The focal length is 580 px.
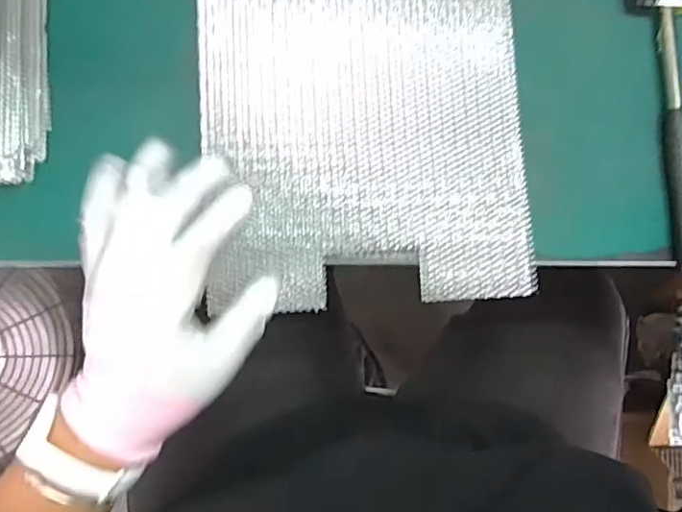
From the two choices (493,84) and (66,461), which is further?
(493,84)

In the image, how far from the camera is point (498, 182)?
45.9 cm

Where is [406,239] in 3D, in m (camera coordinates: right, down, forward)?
(0.053, -0.013, 0.454)

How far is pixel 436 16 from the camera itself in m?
0.47

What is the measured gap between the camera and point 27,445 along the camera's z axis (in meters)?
0.34

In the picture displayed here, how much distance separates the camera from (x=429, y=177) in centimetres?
45.9

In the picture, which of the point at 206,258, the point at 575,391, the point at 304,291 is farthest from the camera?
the point at 575,391

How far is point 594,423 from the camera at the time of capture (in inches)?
23.98

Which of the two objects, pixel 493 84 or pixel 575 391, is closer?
pixel 493 84

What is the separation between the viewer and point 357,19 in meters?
0.47

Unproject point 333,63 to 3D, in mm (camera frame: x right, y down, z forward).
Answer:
(-4, -152, 466)

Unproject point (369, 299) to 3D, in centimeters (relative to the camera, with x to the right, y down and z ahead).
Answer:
(6.0, 8.6, 115.9)

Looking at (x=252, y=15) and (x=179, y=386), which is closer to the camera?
(x=179, y=386)

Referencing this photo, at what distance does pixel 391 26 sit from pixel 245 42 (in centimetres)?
11.6

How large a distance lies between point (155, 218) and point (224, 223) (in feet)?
0.12

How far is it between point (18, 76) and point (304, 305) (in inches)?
10.20

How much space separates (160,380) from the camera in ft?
1.05

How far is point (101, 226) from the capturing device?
33.2 centimetres

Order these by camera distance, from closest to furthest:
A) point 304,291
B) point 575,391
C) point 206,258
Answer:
1. point 206,258
2. point 304,291
3. point 575,391

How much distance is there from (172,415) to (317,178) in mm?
207

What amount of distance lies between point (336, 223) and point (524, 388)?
29.2cm

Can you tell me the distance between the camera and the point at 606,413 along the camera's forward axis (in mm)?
624

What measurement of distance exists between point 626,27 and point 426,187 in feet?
0.77
